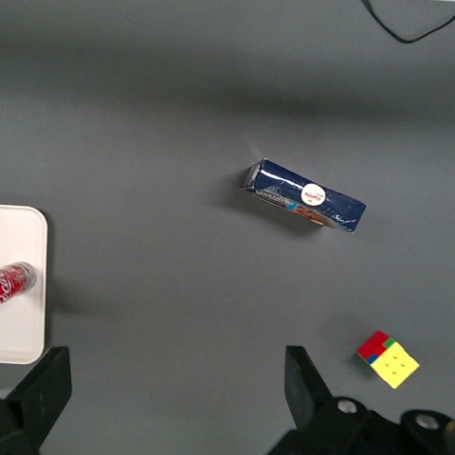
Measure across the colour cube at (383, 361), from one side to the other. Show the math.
True span ≈ 5.9 cm
Edges: (374, 371), (400, 345)
Apparent span = √((400 − 374)² + (371 − 345)²) = 37 px
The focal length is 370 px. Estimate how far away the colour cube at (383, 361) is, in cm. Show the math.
Distance = focal length × true span / apparent span = 370 × 5.9 / 37 = 59.0 cm
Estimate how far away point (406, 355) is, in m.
0.581
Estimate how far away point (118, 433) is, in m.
0.636
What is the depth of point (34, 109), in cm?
60.1
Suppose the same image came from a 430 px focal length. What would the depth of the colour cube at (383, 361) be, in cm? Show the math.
Distance = focal length × true span / apparent span = 430 × 5.9 / 37 = 68.6 cm
